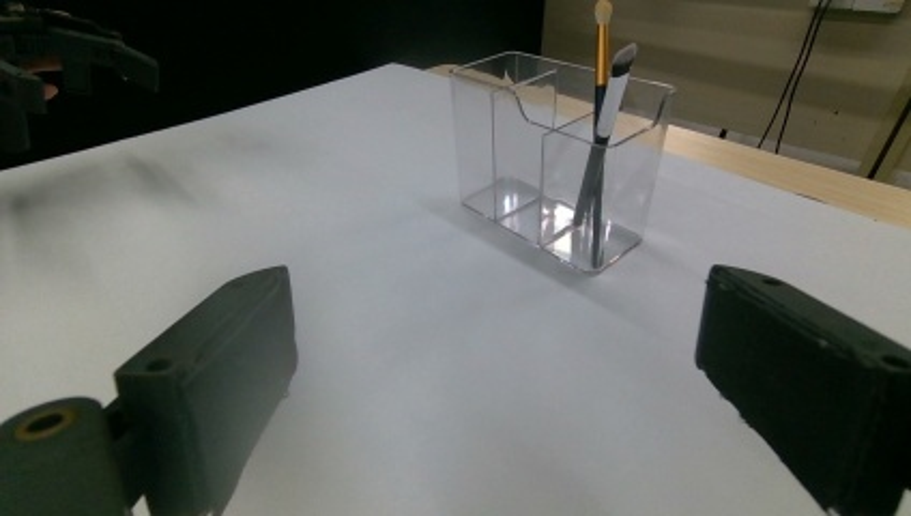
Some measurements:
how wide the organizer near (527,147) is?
13.2 cm.
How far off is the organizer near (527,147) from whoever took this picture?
27.4 cm.
